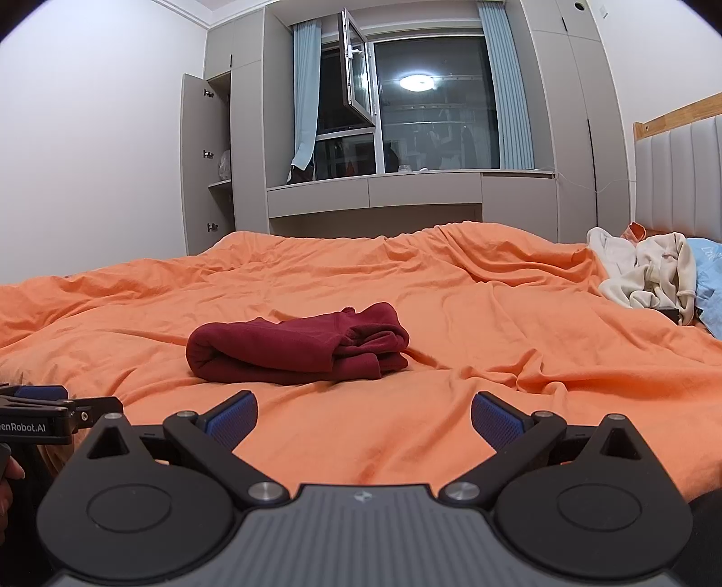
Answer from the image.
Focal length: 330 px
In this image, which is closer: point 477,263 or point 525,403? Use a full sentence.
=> The nearer to the camera, of point 477,263 and point 525,403, is point 525,403.
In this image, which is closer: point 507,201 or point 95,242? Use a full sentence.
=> The nearer to the camera, of point 507,201 and point 95,242, is point 95,242.
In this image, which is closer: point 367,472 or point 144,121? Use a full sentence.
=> The nearer to the camera, of point 367,472 and point 144,121, is point 367,472.
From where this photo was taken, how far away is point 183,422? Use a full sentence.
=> From where the picture was taken, point 183,422 is about 7.9 centimeters away.
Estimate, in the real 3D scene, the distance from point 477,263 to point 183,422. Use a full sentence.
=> distance from point 477,263 to point 183,422 is roughly 94.7 centimeters
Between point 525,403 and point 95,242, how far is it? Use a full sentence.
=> In the real scene, point 95,242 and point 525,403 are separated by 193.2 centimeters, point to point.
